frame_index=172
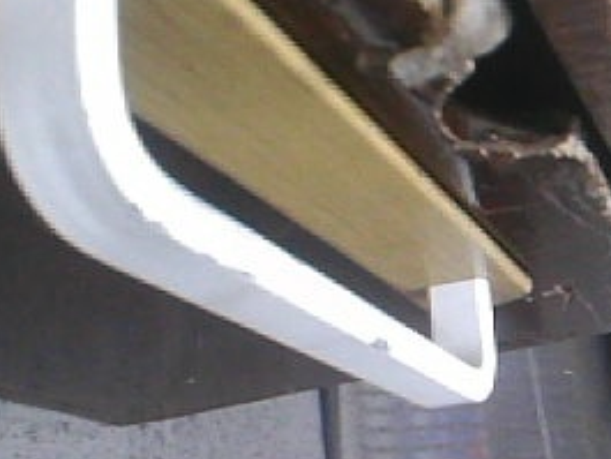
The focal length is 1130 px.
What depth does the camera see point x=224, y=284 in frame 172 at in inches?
around 5.9 inches

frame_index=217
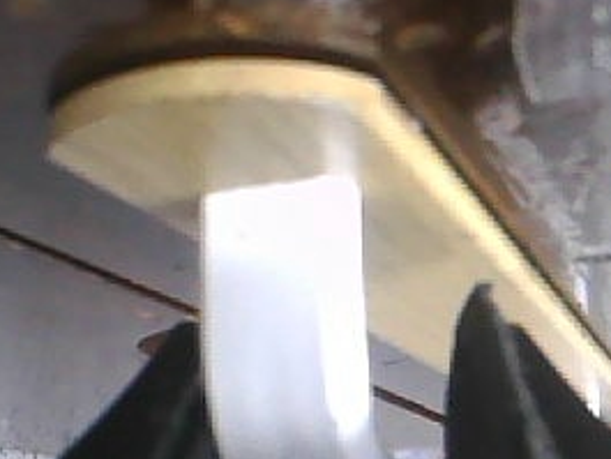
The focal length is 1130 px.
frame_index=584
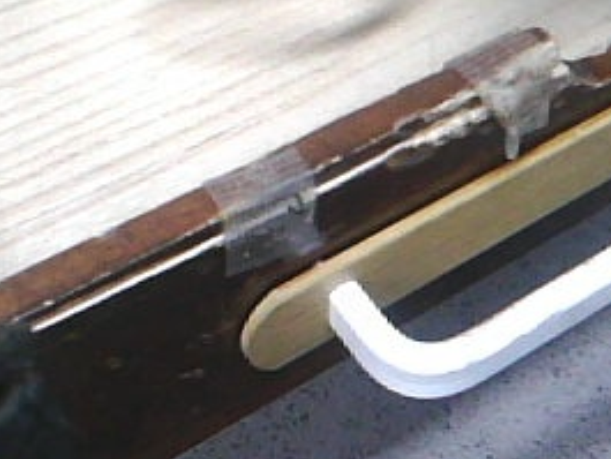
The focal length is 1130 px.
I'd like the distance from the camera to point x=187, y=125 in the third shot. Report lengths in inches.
around 12.9 inches

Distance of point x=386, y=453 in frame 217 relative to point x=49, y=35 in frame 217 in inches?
around 2.0 inches

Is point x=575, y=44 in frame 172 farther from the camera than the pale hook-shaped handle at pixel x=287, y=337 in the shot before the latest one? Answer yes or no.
yes

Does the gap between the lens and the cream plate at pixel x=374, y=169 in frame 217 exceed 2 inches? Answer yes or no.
yes

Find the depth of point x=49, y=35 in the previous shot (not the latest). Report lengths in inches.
around 3.2 inches

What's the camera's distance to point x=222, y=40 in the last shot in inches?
around 13.6 inches

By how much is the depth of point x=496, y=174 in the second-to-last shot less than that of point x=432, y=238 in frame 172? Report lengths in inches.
4.8 inches

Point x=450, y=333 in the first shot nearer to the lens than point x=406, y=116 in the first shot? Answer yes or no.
no

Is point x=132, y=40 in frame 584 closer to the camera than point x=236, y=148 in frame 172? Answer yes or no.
no

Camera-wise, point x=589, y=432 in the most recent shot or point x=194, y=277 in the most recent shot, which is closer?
point x=194, y=277 in the most recent shot

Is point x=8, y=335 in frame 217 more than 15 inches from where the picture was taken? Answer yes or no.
no

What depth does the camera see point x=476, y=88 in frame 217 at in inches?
around 3.6 inches

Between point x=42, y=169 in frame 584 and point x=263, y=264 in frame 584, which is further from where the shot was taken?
point x=42, y=169 in frame 584

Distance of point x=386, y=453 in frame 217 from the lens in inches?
around 4.2 inches

